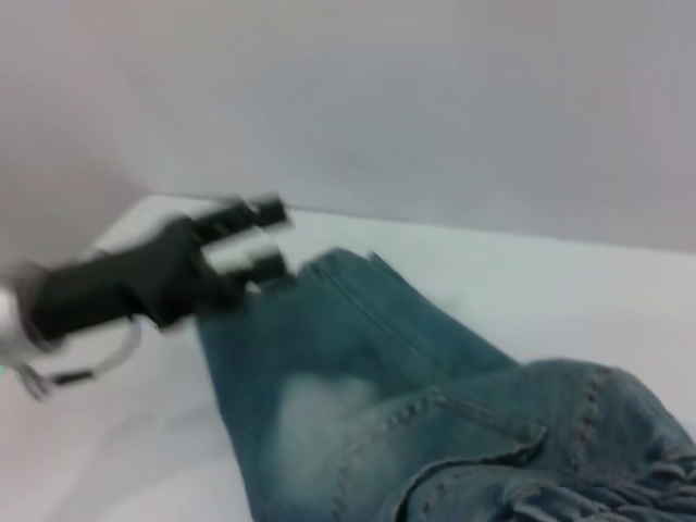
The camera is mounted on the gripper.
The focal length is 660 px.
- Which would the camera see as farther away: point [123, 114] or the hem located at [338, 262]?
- point [123, 114]
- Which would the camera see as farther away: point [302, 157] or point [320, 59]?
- point [302, 157]
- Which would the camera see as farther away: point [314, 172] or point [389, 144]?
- point [314, 172]
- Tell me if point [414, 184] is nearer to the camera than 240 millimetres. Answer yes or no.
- no
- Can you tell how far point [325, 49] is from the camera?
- approx. 490 millimetres
